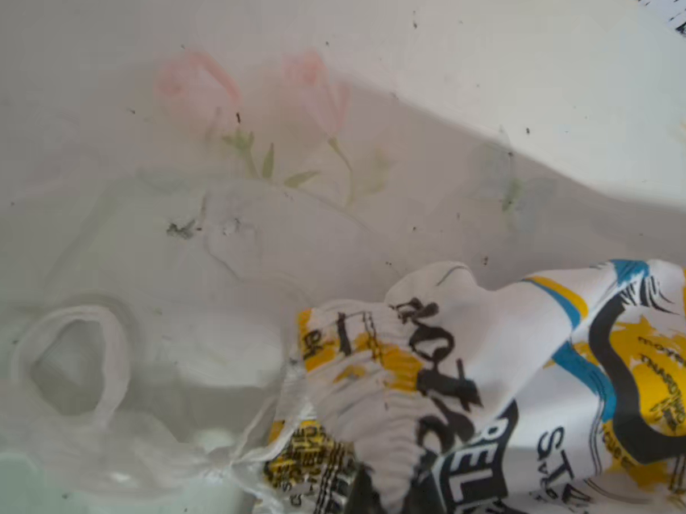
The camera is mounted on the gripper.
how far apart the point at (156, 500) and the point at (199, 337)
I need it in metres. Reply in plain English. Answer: As the crow flies, the point at (156, 500) to the point at (199, 337) is 0.046 m.
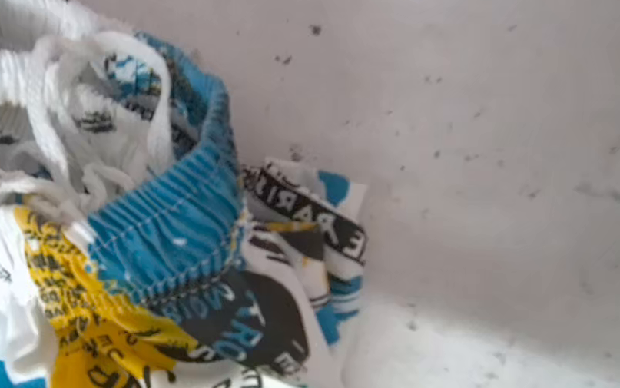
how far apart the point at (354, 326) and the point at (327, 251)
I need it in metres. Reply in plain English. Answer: As the crow flies, the point at (354, 326) to the point at (327, 251) is 0.022 m.
